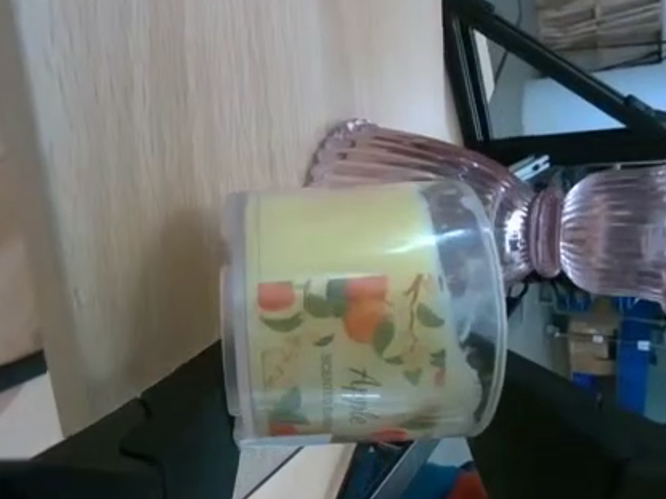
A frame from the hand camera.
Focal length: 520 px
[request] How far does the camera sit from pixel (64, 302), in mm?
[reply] It's about 92 millimetres away.
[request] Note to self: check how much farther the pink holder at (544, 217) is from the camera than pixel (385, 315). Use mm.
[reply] Just about 71 millimetres.
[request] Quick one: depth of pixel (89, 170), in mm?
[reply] 92 millimetres.
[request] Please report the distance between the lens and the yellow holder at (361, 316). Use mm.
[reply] 76 millimetres from the camera.
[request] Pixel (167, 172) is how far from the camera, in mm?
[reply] Somewhere near 108 millimetres.
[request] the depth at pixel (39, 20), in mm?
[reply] The camera is 84 millimetres from pixel (39, 20).
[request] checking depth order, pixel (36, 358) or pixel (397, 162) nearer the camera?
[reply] It's pixel (397, 162).
